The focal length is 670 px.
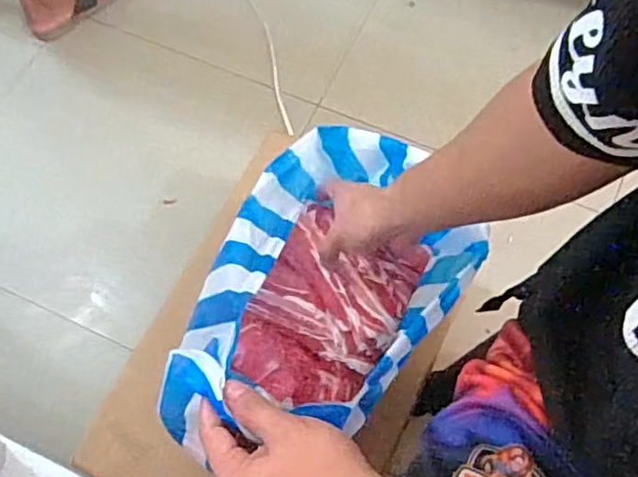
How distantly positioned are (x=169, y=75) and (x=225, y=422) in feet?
3.62

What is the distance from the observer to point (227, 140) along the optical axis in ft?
4.39

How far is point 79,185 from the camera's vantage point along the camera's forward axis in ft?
4.27

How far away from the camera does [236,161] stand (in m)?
1.30

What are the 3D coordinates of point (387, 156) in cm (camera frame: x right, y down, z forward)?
(7.1, -8.3, 70.2)

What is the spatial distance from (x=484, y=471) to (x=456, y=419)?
0.184 feet

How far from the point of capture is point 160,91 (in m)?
1.40

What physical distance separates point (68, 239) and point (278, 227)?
71.3 centimetres

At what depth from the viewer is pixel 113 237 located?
1280 millimetres

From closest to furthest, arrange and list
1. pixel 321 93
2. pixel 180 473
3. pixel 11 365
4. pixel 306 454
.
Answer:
pixel 306 454 < pixel 180 473 < pixel 11 365 < pixel 321 93

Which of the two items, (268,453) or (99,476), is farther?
(99,476)

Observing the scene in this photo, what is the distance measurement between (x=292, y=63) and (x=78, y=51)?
1.450 feet

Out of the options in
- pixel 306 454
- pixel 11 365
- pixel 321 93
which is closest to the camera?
pixel 306 454

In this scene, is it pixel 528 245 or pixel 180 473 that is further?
pixel 180 473

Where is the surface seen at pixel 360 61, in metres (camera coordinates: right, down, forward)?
(0.084, -0.354, 1.390)

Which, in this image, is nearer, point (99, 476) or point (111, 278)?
point (99, 476)

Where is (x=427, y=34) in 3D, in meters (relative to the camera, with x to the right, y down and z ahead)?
(0.235, -0.435, 1.484)

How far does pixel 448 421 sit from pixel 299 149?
0.36 m

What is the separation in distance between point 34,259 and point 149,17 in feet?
1.90

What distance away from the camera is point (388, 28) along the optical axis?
1484 millimetres

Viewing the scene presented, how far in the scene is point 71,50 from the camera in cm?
143.1

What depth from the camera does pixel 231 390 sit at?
0.45 meters

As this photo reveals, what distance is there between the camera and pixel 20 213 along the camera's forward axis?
1.30 meters
